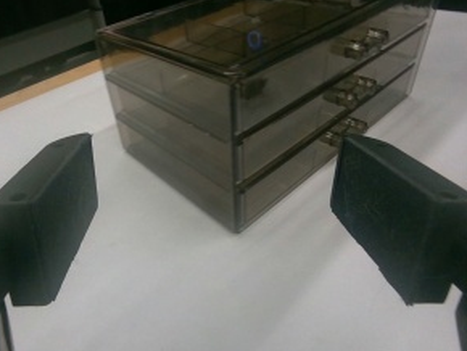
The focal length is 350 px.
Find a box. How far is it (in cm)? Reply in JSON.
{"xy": [269, 90], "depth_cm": 17.8}
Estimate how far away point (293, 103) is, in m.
0.20
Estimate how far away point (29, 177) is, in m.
0.07
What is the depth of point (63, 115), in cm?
36.4
